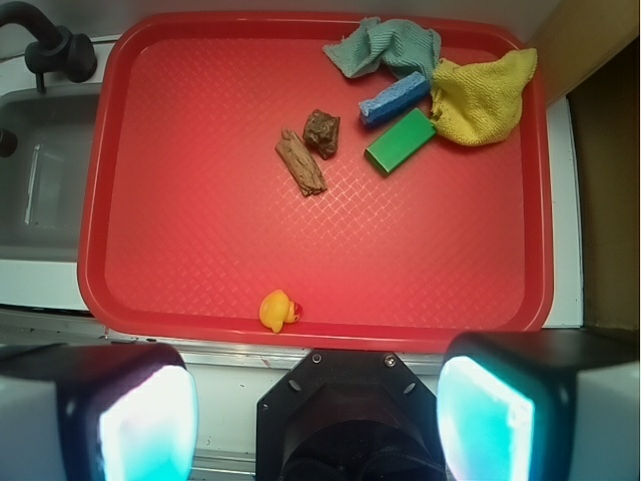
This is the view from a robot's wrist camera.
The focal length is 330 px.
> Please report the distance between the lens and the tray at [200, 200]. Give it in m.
0.302m
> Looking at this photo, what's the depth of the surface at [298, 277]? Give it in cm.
29.3cm
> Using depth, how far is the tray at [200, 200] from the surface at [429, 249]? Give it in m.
0.211m
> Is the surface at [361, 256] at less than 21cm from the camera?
No
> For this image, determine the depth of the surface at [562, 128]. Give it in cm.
30.7cm
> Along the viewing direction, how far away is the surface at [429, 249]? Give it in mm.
293mm
